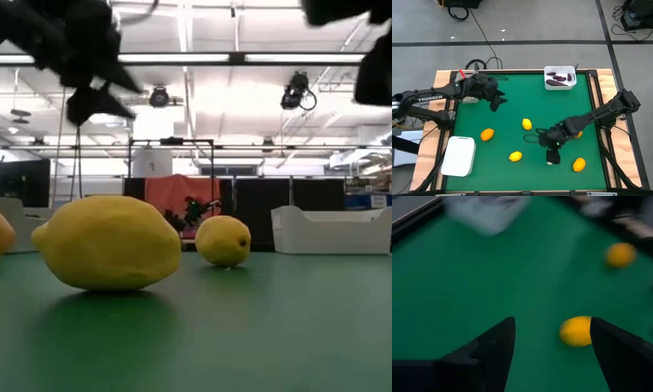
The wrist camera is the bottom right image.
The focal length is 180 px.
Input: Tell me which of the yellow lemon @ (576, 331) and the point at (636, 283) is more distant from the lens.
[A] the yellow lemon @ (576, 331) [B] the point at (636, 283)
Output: [B]
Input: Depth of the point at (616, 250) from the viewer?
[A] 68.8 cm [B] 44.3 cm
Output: [B]
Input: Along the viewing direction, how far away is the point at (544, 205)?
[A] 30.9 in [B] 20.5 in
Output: [B]
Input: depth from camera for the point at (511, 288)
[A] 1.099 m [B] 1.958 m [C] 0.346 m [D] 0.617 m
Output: [C]
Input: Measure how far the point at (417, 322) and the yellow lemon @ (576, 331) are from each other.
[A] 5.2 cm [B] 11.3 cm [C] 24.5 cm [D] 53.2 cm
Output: [C]
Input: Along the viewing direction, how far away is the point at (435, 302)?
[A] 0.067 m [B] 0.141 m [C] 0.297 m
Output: [C]
